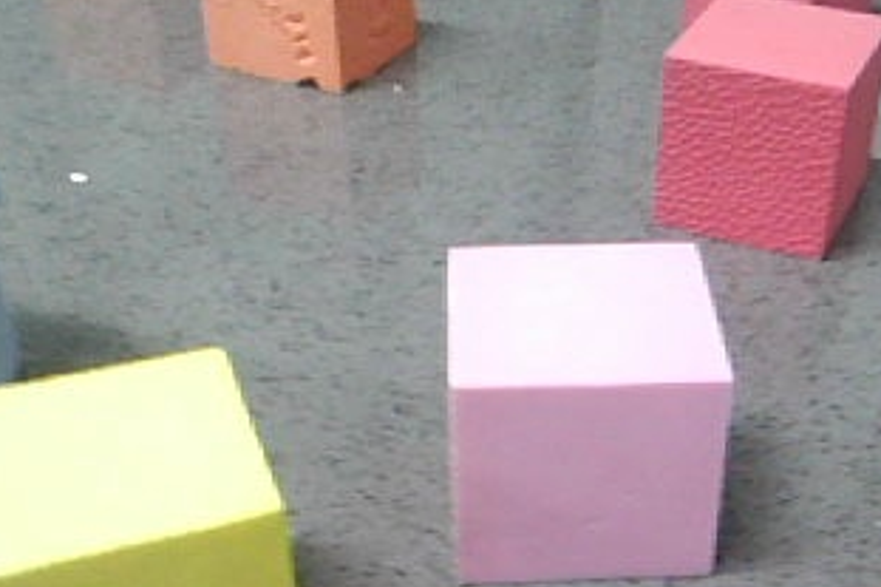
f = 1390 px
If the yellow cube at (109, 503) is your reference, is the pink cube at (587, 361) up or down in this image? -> Up.
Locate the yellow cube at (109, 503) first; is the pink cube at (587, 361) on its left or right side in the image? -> Right.
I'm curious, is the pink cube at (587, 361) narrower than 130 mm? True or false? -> True.
